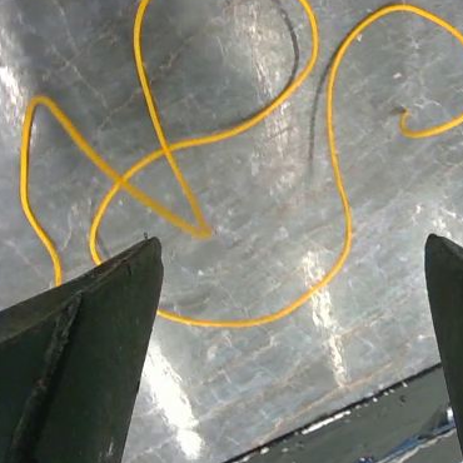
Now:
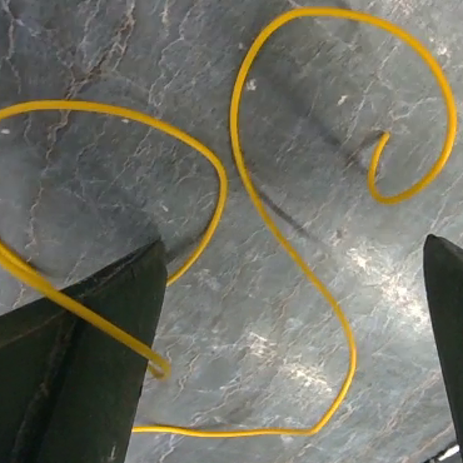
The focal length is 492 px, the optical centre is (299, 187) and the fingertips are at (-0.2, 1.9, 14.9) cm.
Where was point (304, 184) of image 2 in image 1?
[349, 121]
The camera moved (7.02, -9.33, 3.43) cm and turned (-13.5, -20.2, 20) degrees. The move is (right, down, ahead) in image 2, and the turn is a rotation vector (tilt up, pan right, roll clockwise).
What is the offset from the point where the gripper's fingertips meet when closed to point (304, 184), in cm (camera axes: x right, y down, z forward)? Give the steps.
In image 1: (349, 121)
Lens distortion: small
Corrected for the turn = (349, 121) rotated by (13.5, 20.2, -20) degrees = (492, -65)
Parallax in y = -65 − 184 = -249 px
Pixels from centre = -65 − 187 = -252 px
Depth = (focal length × move down − pixels from centre × move ahead) / parallax = (492 × (-9.33) − (-252) × 3.43) / (-249) = (-4590.36 − (-864.36)) / (-249) = -3726 / (-249) = 15.0 cm
Right of the camera = (x − centre x) × depth / focal length = (304 − 299) × 15.0 / 492 = 0.2 cm
Down from the camera = (y − centre y) × depth / focal length = (184 − 187) × 15.0 / 492 = -0.1 cm
Offset = (right, down, depth) − fingertips = (0.2, -0.1, 15.0) − (-0.2, 1.9, 14.9) = (0.4, -2.0, 0.1) cm
Between the fingers? no
